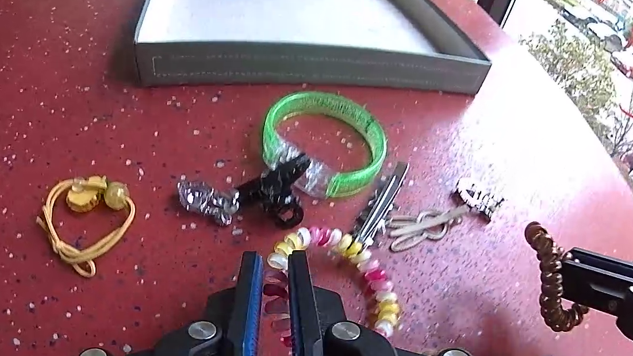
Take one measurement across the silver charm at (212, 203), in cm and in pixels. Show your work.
True size ≈ 3.1 cm
Edges: (179, 196), (238, 209)
Apparent size = √((238 - 179)² + (209 - 196)²) = 60 px
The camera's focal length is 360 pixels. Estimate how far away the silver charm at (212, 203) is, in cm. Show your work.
Distance from the camera = focal length × true size / apparent size = 360 × 3.1 / 60 = 18.6 cm
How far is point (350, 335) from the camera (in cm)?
7.4
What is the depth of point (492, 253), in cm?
17.9
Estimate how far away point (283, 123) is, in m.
0.23
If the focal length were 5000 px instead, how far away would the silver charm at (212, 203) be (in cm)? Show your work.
Distance from the camera = focal length × true size / apparent size = 5000 × 3.1 / 60 = 258.3 cm
